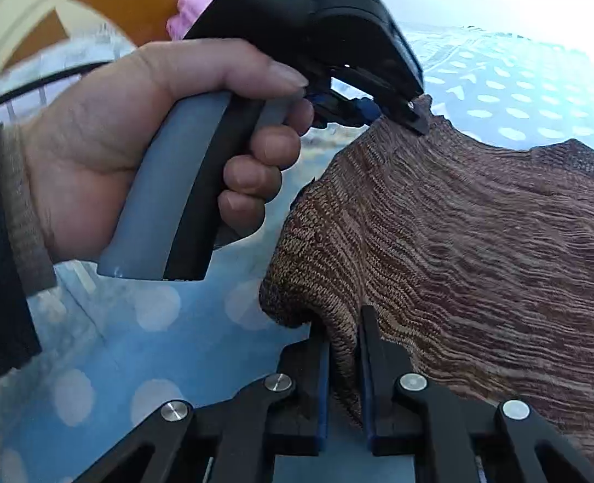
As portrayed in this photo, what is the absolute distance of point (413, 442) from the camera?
6.2cm

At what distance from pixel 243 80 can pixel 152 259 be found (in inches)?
2.81

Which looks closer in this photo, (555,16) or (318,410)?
(318,410)

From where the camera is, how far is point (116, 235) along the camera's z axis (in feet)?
0.357

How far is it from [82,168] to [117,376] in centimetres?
10.2

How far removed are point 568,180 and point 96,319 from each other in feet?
1.086

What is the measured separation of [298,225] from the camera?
131mm

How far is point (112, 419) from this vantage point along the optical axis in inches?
4.96

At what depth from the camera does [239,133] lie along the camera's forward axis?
0.128 metres

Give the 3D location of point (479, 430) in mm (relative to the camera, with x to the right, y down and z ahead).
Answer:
(39, 44, 59)

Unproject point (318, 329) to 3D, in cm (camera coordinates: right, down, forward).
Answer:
(0.7, 2.8, 10.4)

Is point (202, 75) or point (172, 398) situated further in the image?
point (172, 398)

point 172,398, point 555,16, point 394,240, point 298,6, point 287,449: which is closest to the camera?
point 287,449

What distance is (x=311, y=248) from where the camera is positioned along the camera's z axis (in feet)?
0.406

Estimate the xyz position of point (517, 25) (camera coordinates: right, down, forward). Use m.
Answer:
(1.264, -1.290, 1.360)

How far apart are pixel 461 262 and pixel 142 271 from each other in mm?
146

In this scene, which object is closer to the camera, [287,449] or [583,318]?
[287,449]

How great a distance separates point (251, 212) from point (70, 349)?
141 mm

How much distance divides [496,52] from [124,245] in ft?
2.519

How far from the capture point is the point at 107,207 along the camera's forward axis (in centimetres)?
11.2

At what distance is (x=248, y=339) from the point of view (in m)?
0.153

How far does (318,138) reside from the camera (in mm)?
292

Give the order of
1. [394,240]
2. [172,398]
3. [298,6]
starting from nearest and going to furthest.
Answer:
1. [298,6]
2. [172,398]
3. [394,240]
